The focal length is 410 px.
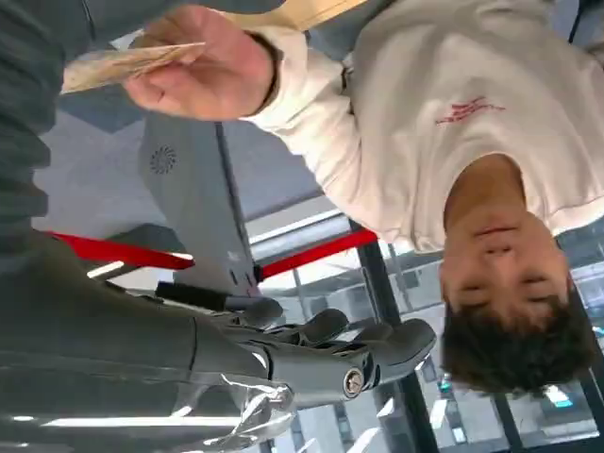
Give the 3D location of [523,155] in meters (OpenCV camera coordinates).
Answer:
(0.322, -0.104, 0.575)

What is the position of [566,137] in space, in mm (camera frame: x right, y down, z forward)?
(385, -130, 570)

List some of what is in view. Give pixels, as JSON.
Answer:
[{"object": "card", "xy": [126, 64]}]

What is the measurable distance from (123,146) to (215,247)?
121.9 centimetres

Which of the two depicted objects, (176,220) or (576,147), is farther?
(176,220)

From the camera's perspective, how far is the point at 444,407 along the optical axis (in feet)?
10.649

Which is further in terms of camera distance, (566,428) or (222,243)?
(566,428)

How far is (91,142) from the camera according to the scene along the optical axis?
6.664 ft

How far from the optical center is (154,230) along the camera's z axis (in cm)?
329.7

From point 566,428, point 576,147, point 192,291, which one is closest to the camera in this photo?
point 576,147

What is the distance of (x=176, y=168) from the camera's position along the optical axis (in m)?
1.308

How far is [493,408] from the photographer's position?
10.163 feet

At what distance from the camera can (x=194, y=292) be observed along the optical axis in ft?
3.813

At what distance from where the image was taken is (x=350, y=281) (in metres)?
3.813

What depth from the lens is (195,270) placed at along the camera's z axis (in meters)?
1.233

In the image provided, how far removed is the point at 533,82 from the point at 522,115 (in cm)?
5.3

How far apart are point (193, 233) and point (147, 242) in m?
2.181

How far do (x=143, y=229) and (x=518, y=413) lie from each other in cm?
324.7
